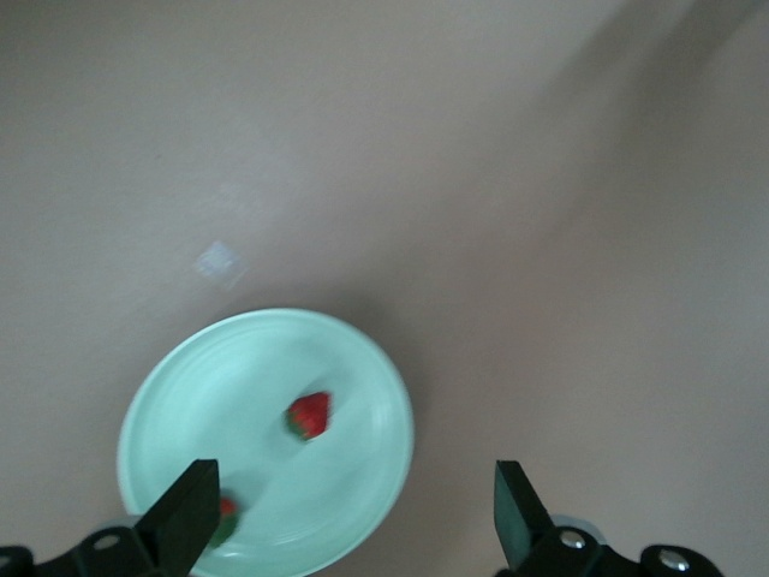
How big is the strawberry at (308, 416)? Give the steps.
Actual size ≈ 3.1 cm
Edge pixels: (287, 424), (328, 410)
Size in pixels = sqrt((328 - 287)^2 + (424 - 410)^2) = 43 px
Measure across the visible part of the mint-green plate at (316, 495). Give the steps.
Actual size ≈ 20.1 cm
Edge pixels: (119, 442), (411, 442)
Size in pixels = 411 - 119 = 292 px
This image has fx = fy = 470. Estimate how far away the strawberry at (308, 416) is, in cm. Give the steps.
Distance from the camera = focal length * actual size / size in pixels = 470 * 3.1 / 43 = 33.9 cm
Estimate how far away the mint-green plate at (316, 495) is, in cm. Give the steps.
Distance from the camera = focal length * actual size / size in pixels = 470 * 20.1 / 292 = 32.4 cm
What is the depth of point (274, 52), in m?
0.34
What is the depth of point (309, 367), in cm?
34.9
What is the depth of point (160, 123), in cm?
31.8
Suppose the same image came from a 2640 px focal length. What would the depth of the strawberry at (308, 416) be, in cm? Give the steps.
Distance from the camera = focal length * actual size / size in pixels = 2640 * 3.1 / 43 = 190.3 cm
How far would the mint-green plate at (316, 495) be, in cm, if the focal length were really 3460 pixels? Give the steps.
Distance from the camera = focal length * actual size / size in pixels = 3460 * 20.1 / 292 = 238.2 cm
